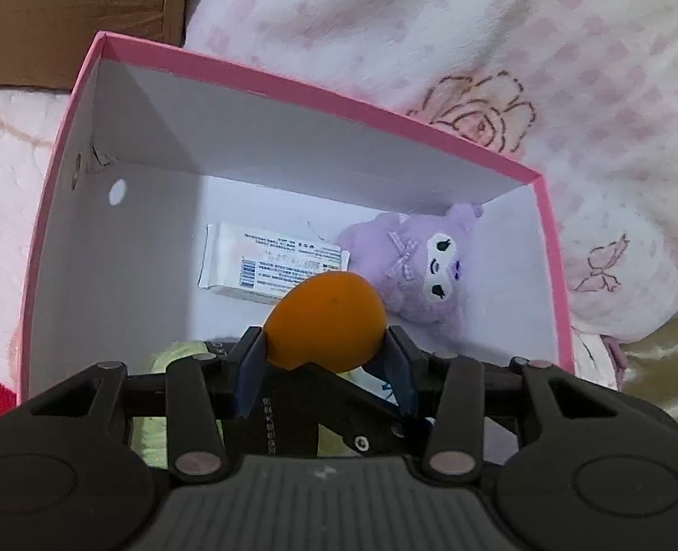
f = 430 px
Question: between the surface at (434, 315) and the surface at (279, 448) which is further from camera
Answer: Farther: the surface at (434, 315)

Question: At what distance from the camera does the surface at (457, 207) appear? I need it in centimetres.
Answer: I'd estimate 31.6 centimetres.

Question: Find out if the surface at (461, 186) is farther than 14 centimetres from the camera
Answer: Yes

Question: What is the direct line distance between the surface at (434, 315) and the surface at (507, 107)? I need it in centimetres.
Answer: About 15.4 centimetres, straight-line.

